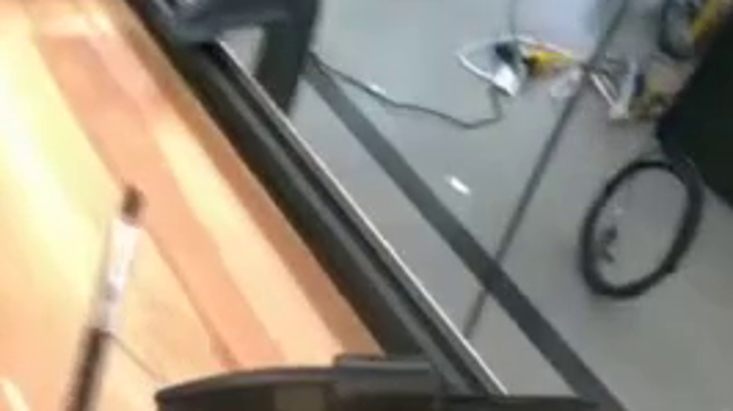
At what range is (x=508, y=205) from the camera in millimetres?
1995

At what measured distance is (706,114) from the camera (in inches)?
91.22

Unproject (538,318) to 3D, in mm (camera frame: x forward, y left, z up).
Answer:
(1758, -316, -218)

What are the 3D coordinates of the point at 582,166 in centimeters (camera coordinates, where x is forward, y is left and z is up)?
(222.4, -48.7, 8.1)

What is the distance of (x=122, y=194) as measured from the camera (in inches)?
15.27

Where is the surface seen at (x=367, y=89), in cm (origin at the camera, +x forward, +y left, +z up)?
(214.1, 0.8, 26.2)

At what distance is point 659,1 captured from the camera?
9.886 feet

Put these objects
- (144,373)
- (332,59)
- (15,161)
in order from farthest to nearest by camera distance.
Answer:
1. (332,59)
2. (15,161)
3. (144,373)

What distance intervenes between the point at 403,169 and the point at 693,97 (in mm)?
799

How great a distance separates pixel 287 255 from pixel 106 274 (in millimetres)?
83

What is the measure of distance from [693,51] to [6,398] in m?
2.512

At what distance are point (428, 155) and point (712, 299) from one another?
2.167 feet

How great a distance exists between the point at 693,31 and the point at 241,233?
8.048ft

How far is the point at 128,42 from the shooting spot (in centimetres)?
47.9

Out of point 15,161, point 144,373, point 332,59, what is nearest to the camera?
point 144,373

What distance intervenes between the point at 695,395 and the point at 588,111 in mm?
894

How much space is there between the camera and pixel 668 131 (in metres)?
2.399

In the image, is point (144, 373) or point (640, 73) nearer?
point (144, 373)

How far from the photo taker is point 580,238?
1.984m

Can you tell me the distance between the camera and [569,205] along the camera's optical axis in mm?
2089

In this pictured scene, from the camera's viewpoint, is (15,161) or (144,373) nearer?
(144,373)

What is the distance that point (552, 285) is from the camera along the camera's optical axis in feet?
6.112
